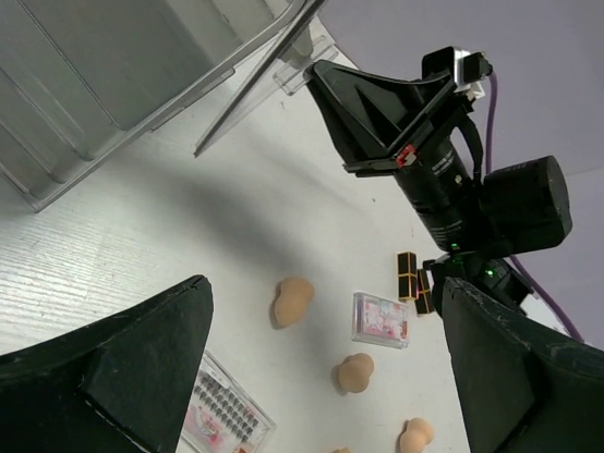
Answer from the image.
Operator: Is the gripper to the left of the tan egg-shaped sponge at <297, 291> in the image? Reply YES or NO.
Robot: NO.
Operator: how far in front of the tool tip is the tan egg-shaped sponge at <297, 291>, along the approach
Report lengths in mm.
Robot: Roughly 170 mm ahead of the tips.
